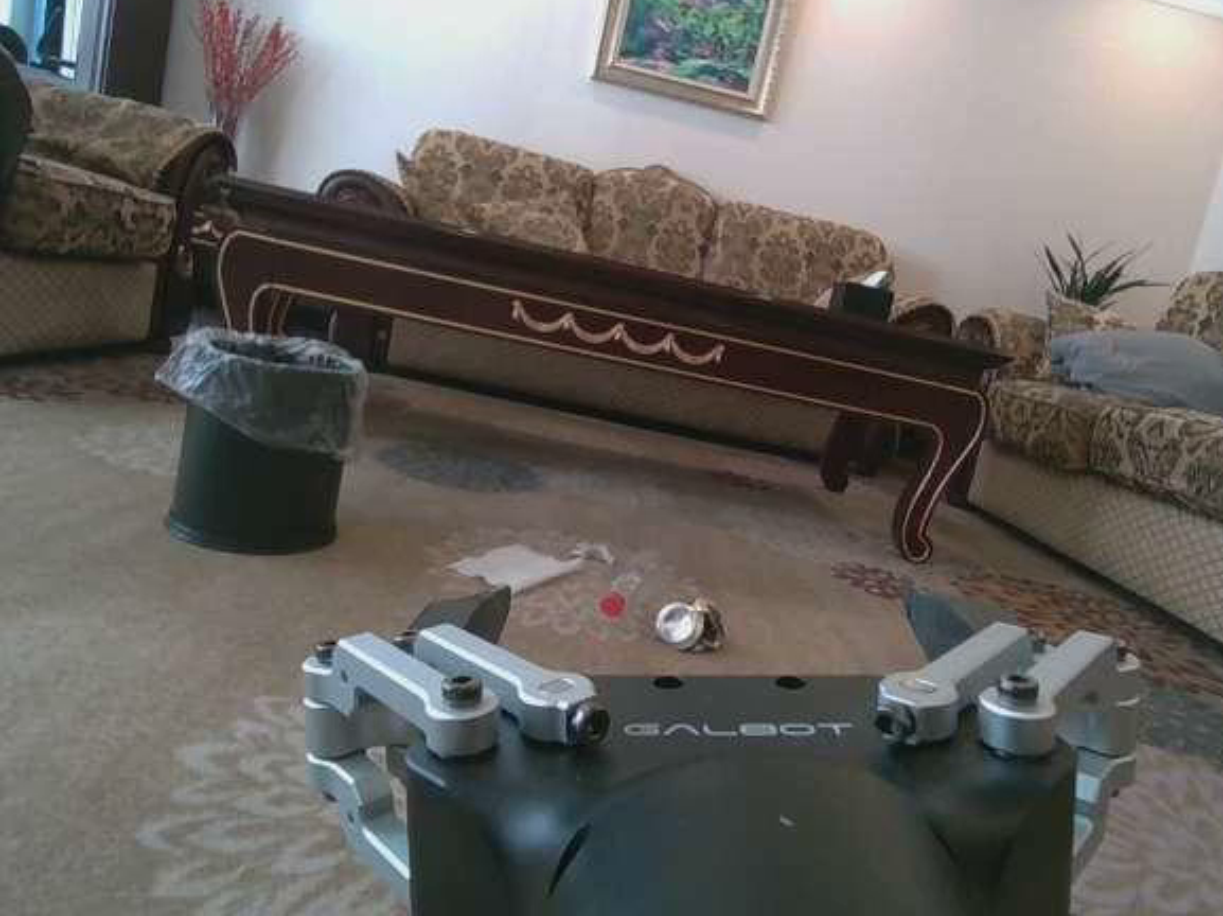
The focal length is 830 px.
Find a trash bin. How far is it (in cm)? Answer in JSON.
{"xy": [276, 401], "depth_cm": 108.2}
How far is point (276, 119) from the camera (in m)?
3.58
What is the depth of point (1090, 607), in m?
1.80
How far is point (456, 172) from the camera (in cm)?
335.6
